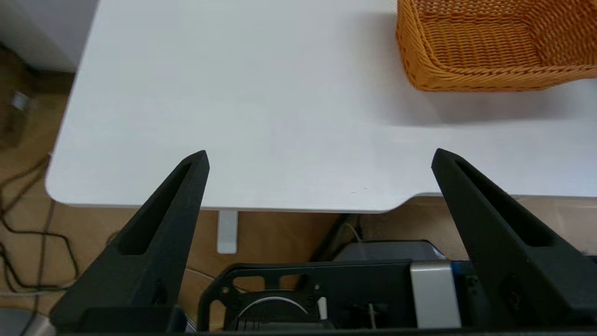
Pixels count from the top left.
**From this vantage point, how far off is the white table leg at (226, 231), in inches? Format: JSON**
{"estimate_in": 39}

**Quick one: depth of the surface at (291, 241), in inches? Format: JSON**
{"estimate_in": 39}

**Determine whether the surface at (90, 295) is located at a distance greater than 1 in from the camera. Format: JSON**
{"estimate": true}

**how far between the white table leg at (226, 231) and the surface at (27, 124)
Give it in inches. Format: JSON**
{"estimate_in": 32}

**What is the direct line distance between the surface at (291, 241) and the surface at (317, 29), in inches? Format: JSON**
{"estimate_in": 28}

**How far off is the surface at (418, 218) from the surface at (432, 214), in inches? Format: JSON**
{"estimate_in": 2}

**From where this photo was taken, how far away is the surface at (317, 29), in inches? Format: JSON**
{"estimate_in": 18}

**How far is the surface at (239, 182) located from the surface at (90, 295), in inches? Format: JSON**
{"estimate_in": 12}

